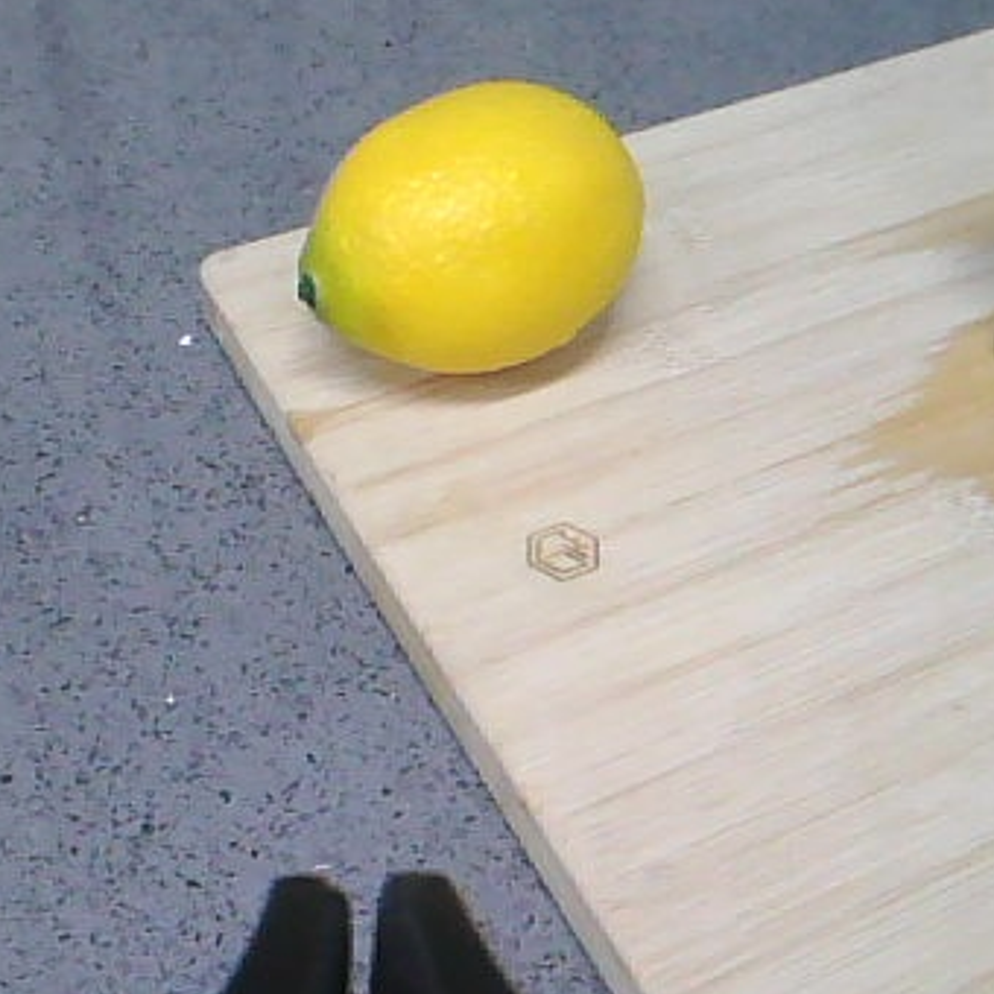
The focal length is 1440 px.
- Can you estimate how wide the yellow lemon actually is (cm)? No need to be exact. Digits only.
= 7
